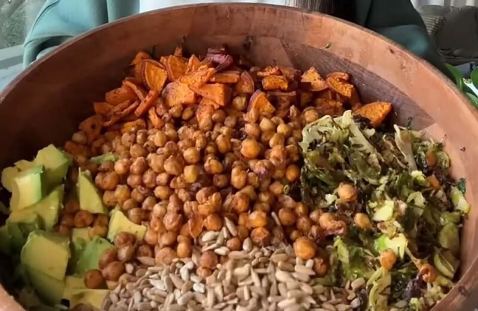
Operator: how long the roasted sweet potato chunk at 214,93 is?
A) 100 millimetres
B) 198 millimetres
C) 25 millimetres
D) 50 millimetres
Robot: C
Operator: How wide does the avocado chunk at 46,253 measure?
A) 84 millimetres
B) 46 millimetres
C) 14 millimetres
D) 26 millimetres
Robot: D
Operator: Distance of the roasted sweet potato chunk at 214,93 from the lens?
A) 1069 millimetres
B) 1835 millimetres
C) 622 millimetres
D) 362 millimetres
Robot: C
